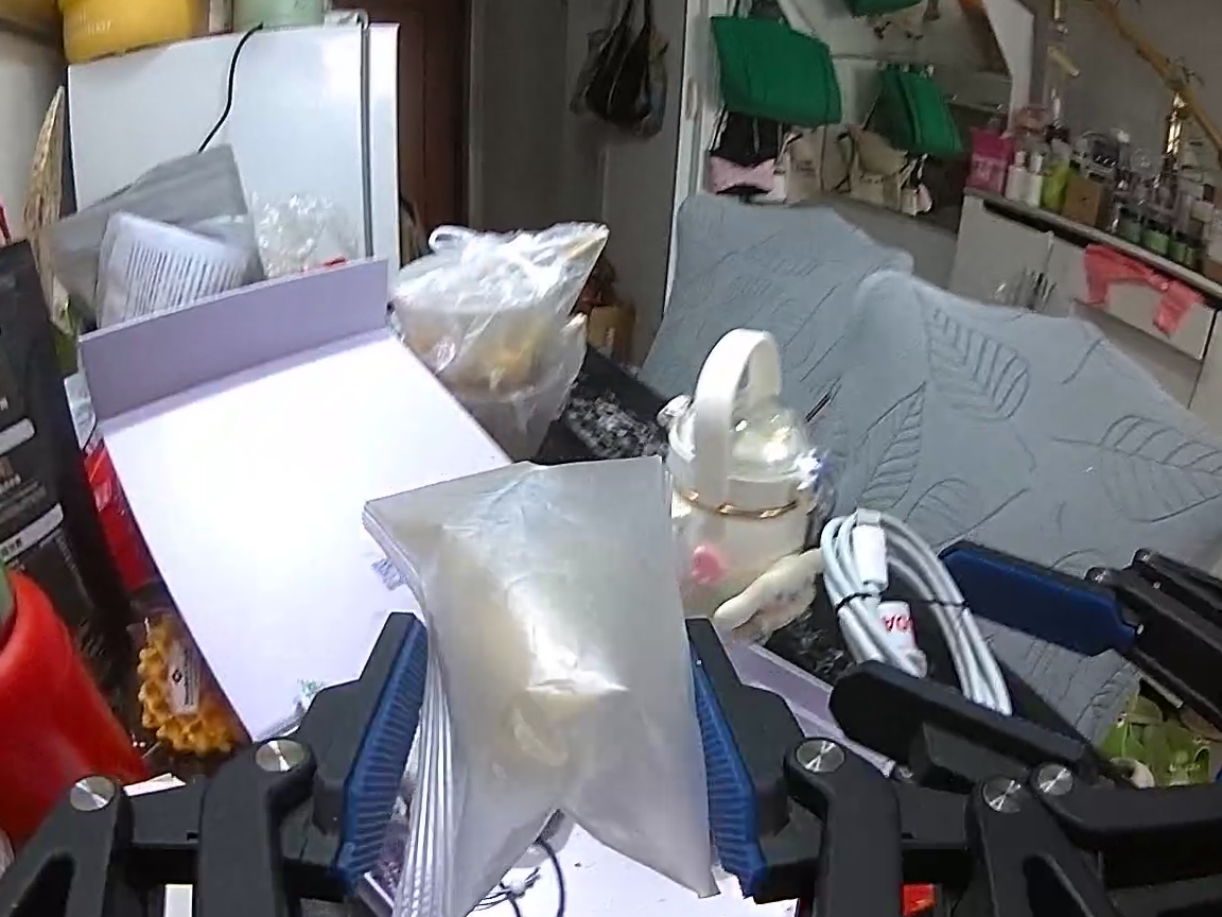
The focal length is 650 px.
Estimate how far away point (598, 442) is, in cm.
64.0
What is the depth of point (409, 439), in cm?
40.4
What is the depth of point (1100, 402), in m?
0.42
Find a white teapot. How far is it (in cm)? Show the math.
Position in the image: (743, 459)
Edges: (726, 333), (755, 579)
Size in pixels = √((755 − 726)² + (579 − 333)²) = 248 px
Real size ≈ 12.9 cm
Distance from the camera = focal length × real size ÷ size in pixels = 650 × 12.9 ÷ 248 = 33.8 cm
